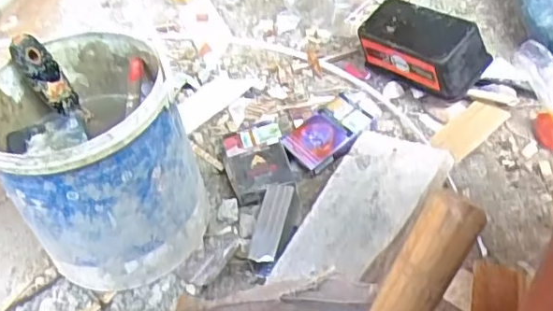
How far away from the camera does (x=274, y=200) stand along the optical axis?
60.4cm

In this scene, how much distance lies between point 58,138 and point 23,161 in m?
0.10

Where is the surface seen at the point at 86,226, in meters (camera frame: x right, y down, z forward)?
(-0.164, 0.061, 0.524)

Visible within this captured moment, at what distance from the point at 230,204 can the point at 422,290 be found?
32.2 cm

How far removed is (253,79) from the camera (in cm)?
76.9

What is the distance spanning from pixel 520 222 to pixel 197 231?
316mm

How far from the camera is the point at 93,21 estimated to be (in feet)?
2.90

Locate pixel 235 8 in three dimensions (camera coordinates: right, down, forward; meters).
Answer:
(-0.059, -0.210, 0.876)

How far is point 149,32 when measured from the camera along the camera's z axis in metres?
0.87

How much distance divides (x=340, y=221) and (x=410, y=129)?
0.16 metres

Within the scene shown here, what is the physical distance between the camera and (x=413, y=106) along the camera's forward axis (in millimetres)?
706

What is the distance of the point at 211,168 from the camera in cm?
69.2

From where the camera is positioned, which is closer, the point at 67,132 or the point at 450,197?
the point at 450,197

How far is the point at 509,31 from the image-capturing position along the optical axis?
30.85 inches

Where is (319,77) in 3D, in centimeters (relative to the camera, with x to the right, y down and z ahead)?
(5.3, -9.6, 75.7)

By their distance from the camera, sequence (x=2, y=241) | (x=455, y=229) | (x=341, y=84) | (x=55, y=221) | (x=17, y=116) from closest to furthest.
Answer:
(x=455, y=229) → (x=55, y=221) → (x=17, y=116) → (x=2, y=241) → (x=341, y=84)

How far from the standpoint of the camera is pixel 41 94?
580mm

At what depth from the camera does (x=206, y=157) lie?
70.6cm

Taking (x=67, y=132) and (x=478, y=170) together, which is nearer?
(x=67, y=132)

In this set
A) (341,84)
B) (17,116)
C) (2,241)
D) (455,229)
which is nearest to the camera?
(455,229)

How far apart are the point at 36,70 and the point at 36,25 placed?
0.35 meters

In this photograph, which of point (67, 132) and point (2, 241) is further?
point (2, 241)

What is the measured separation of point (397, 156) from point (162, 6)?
16.98 inches
